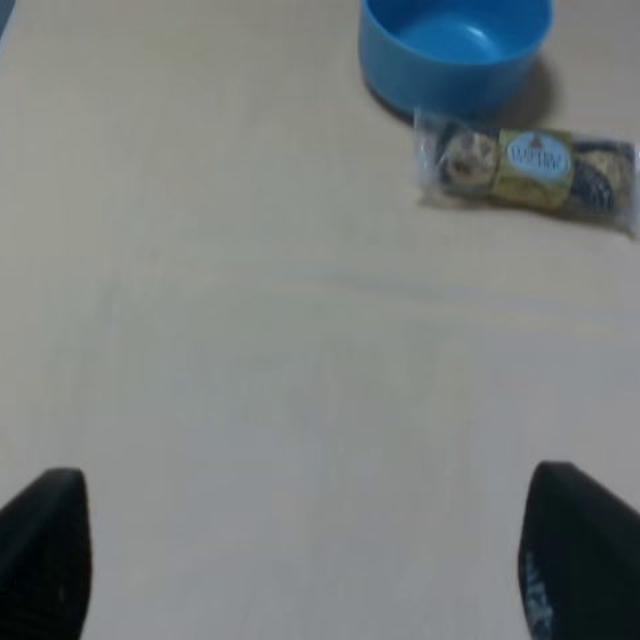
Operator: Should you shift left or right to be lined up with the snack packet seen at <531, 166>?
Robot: Right
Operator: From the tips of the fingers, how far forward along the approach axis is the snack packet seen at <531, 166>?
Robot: 31.2 cm
